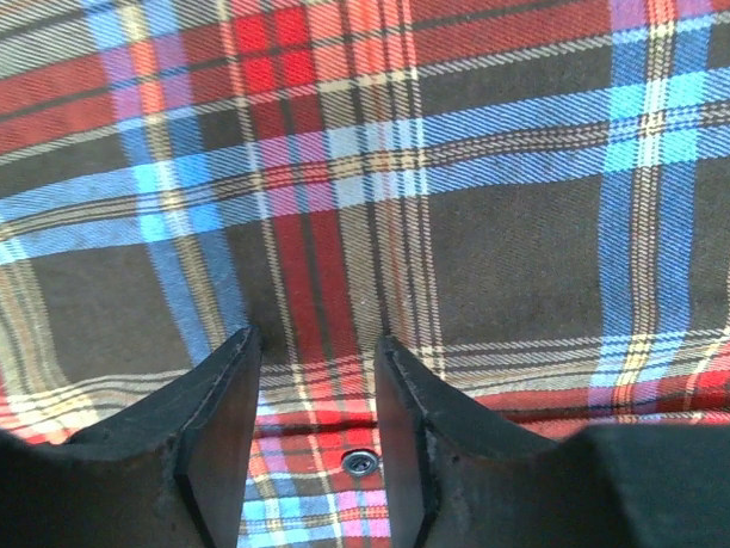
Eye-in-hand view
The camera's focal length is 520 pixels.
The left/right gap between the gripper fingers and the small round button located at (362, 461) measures 15 millimetres to the right.
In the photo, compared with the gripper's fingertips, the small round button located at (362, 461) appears lower.
